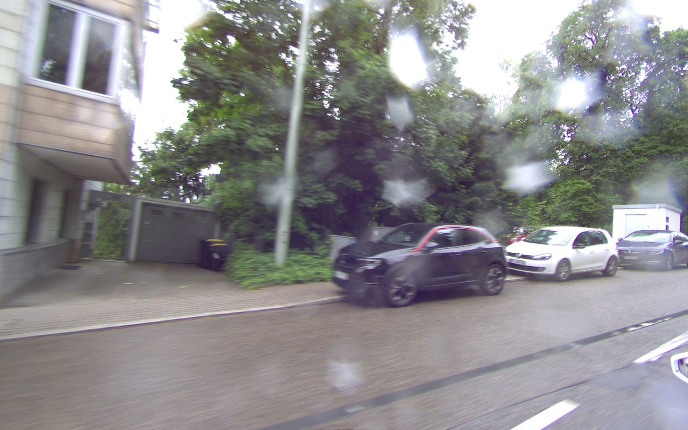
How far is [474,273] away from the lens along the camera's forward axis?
760 centimetres

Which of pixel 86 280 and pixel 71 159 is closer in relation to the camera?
pixel 71 159

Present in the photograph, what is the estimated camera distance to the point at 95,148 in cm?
671

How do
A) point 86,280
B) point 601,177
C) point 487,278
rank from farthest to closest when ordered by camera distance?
point 601,177
point 86,280
point 487,278

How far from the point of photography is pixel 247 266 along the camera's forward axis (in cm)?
879

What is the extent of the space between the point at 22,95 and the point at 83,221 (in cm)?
707

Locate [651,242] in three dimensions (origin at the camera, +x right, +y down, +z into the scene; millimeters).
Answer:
(11286, 866, 13068)

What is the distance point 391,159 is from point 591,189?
30222mm

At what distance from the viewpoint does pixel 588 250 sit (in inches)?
422

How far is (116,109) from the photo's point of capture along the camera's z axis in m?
6.89

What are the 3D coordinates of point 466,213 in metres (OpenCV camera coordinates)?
(4.33, -0.15, 12.75)

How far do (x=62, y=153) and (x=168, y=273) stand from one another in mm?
4495

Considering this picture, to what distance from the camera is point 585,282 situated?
30.6 feet

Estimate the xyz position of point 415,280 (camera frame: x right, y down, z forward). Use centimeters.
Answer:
(130, 115, 670)

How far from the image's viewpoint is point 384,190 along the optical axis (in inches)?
400

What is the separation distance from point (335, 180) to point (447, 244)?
12.3ft

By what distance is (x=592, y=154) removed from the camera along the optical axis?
31.3m

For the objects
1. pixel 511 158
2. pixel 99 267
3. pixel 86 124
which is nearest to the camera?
pixel 86 124

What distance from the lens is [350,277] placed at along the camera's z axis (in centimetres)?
677

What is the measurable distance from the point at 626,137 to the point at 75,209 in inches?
1543

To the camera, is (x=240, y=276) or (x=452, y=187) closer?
(x=240, y=276)

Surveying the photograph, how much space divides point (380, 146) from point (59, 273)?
897 cm

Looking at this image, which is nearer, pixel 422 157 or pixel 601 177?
pixel 422 157
